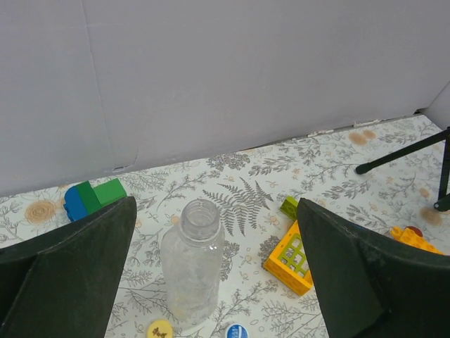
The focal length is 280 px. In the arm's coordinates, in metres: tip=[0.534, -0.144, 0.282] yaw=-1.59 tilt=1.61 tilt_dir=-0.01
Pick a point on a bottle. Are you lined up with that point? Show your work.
Bottle: pixel (193, 244)
Where the gripper would land if lowered vertically: (197, 284)
Offset right in the picture ≈ -0.008 m
Offset up in the picture ≈ 0.011 m
Picture right, in the arm's axes = (cos(yaw), sin(yaw)) = (cos(-1.59), sin(-1.59)) = (-0.019, -1.000)
Picture up, in the arm's axes = (-sin(yaw), cos(yaw)) = (1.000, -0.019)
Move = offset right * picture right + offset up * picture up = -0.008 * (-0.019, -1.000) + 0.011 * (1.000, -0.019) = (0.011, 0.008) m
New position = tip + move = (0.534, -0.144) + (0.011, 0.008) = (0.545, -0.136) m
Distance to move = sqrt(0.011^2 + 0.008^2) = 0.014 m
Lined up (within 0.02 m)? 0.014 < 0.02, so yes
